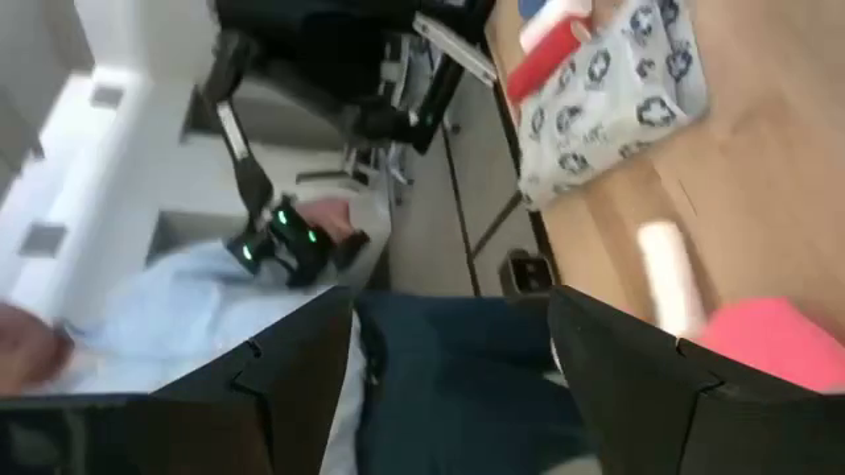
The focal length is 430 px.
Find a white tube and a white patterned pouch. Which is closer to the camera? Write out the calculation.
White tube: pixel (681, 321), depth: about 27.8 cm
White patterned pouch: pixel (623, 94), depth: about 31.3 cm
Comparison: 27.8 < 31.3
Closer to the camera: white tube
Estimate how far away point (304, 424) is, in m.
0.07
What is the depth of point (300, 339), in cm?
7.4
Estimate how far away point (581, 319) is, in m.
0.09
